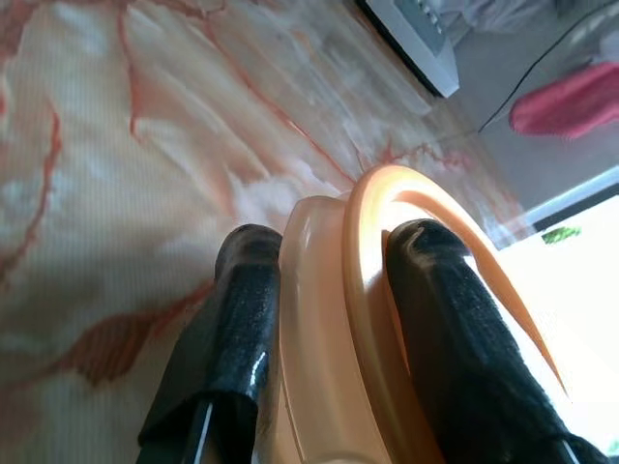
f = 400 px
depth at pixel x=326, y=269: 3.5 in.
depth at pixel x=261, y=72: 9.1 in.
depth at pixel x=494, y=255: 6.1 in.
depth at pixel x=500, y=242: 17.5 in.
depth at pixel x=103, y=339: 3.9 in.
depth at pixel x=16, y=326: 3.4 in.
